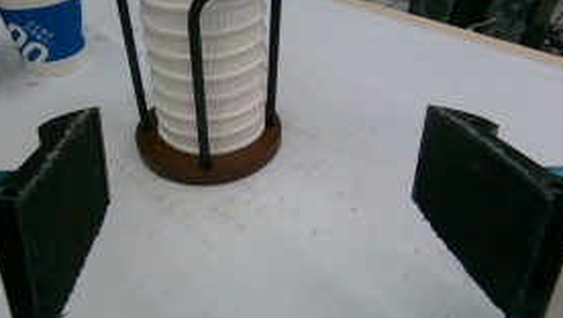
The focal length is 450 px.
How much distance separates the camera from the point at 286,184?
0.963 feet

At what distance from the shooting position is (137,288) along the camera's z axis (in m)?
0.23

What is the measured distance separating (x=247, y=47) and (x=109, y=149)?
13.3 centimetres

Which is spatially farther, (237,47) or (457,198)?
(237,47)

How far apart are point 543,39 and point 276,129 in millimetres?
1860

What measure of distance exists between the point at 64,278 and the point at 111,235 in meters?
0.19

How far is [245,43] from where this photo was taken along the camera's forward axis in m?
0.26

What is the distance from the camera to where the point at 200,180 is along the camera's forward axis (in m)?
0.28

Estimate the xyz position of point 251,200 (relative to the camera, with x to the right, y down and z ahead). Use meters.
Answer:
(-0.019, 0.026, 0.281)

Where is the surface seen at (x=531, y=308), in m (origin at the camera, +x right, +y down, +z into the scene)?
(0.043, 0.026, 0.082)

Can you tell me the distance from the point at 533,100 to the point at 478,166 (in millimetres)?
343

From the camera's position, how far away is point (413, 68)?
42.6cm

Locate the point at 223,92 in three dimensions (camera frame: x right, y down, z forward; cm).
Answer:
(-3.6, -4.1, 26.9)

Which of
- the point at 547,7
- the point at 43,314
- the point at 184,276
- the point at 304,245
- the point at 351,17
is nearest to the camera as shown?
the point at 43,314

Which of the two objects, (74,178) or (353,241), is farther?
(353,241)

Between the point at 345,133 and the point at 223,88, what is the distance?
11.2 centimetres

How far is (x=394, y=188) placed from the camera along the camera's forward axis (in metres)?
0.30

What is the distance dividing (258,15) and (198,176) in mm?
106

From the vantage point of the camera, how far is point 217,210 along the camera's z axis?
0.891 ft

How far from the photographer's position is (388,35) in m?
0.48

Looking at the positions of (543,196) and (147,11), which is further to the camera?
(147,11)

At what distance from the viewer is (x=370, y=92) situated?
1.277 feet

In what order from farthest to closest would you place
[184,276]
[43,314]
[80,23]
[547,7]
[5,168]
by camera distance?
[547,7], [80,23], [5,168], [184,276], [43,314]
